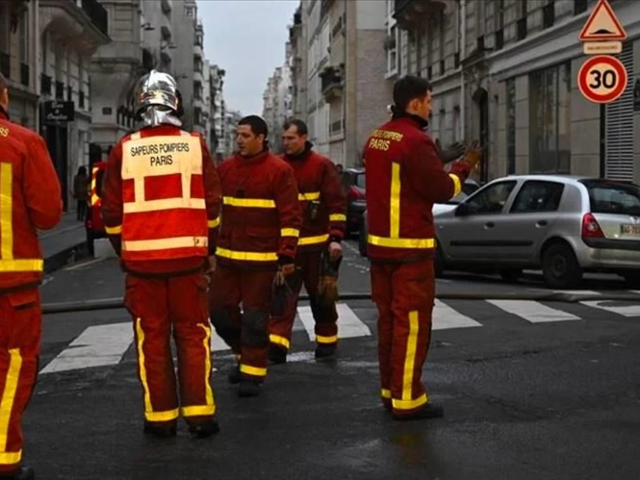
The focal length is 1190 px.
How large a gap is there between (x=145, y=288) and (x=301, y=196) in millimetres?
2702

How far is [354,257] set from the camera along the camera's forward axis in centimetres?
2164

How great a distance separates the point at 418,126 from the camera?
6.84 metres

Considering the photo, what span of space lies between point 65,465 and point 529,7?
80.5 feet

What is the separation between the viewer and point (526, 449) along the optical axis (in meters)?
6.00

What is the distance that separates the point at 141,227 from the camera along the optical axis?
6.21 m

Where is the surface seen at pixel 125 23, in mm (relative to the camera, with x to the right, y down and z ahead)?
(-9372, -10440, 57158)

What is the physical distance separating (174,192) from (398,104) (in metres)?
1.51

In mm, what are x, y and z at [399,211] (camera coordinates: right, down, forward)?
(454, -164, 6775)

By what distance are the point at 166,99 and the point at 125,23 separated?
52.4 m

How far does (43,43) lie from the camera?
38194 mm

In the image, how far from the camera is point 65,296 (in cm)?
1473

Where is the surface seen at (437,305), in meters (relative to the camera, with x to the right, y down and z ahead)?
(1.23, 0.69, 12.49)

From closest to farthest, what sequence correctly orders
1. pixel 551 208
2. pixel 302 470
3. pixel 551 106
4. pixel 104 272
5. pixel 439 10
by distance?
pixel 302 470 < pixel 551 208 < pixel 104 272 < pixel 551 106 < pixel 439 10

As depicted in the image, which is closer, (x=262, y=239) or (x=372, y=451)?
(x=372, y=451)

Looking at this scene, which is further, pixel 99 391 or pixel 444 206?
pixel 444 206

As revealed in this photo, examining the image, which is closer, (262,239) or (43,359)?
(262,239)

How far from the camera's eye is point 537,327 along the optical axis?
10582 millimetres

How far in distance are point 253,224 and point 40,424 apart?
74.8 inches

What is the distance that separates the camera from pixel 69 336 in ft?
34.6

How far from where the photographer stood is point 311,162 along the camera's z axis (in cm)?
884

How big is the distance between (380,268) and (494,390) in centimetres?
133

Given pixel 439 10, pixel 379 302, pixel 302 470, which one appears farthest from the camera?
pixel 439 10
